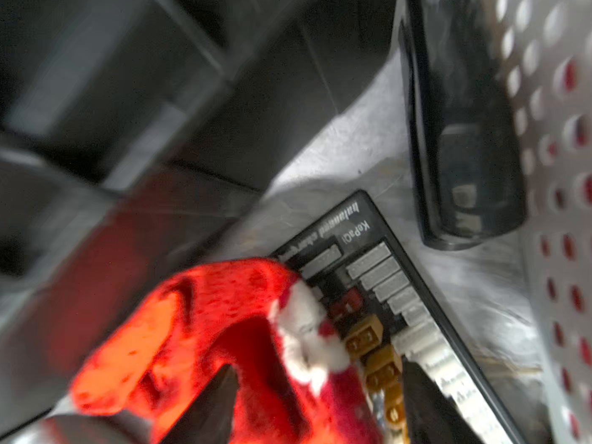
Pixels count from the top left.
Operator: If this photo were printed across a two-page spread, which page would the black charger board at 389,269 be on, right or left?
Robot: right
Operator: Suppose a hand presses on the camera-view right side of the red Santa sock at 210,322 and shoves it sideways; will the red Santa sock at 210,322 go toward the gripper or away from the gripper?
Robot: away from the gripper
Operator: Cutting the print down the middle and keeping only the right piece, would you still have most of the black charger board at 389,269?
Robot: yes
